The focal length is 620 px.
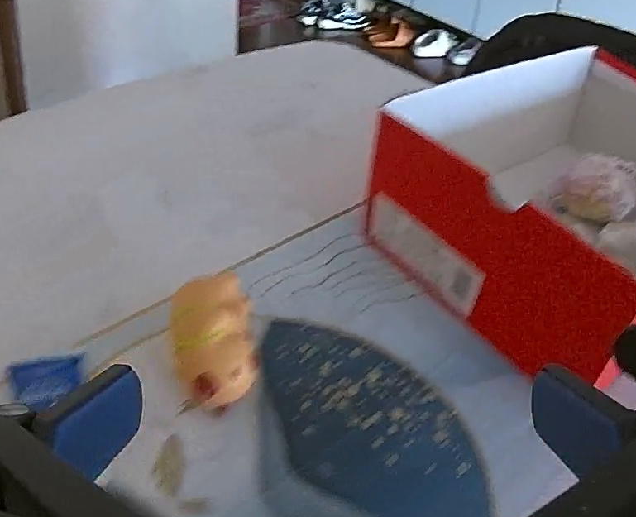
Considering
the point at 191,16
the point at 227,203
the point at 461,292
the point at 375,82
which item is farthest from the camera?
the point at 191,16

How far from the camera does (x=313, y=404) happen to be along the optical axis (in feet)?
1.159

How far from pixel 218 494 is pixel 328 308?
15.1 cm

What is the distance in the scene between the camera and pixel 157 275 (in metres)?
0.420

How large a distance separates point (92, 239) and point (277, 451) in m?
0.219

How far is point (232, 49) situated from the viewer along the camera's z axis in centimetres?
148.6

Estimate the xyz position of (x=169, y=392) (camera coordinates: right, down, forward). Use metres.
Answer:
(-0.087, 0.079, 0.350)

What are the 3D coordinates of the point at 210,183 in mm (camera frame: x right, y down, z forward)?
(-89, -61, 503)

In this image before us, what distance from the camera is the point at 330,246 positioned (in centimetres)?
45.5

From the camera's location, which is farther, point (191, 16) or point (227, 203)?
point (191, 16)

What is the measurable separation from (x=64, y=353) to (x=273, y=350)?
13.1cm

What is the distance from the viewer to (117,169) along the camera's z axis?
1.663 ft

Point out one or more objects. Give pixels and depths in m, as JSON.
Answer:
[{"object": "hamster", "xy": [212, 332], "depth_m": 0.329}, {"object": "box", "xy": [509, 251], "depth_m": 0.350}]

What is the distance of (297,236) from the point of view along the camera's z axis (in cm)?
46.1

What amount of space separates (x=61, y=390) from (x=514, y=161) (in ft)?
1.402

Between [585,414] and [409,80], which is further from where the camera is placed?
[409,80]

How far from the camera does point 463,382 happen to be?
14.63 inches

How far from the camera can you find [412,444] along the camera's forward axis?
336 mm
